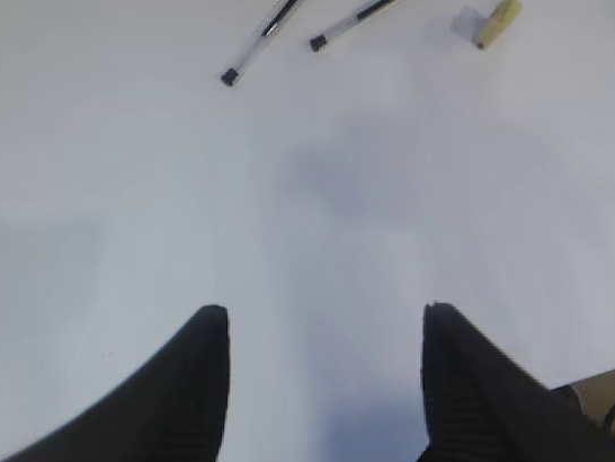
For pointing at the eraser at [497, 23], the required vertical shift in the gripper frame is up.
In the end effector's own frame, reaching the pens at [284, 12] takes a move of 0.026 meters to the left, 0.055 meters up and 0.281 meters forward.
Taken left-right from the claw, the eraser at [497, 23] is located 0.109 meters to the right.
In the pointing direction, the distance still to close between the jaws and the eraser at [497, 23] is 0.268 meters.
